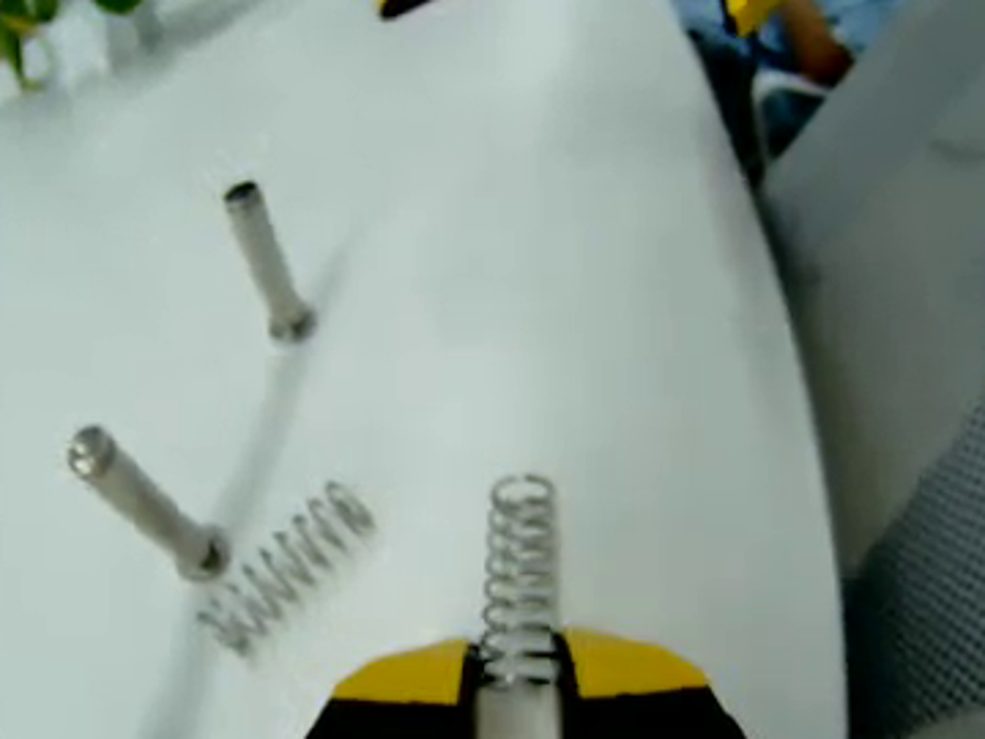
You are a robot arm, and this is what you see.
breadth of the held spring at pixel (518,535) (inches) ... 0.7
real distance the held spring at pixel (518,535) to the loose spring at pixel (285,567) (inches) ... 2.5
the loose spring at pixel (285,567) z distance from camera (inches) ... 5.5
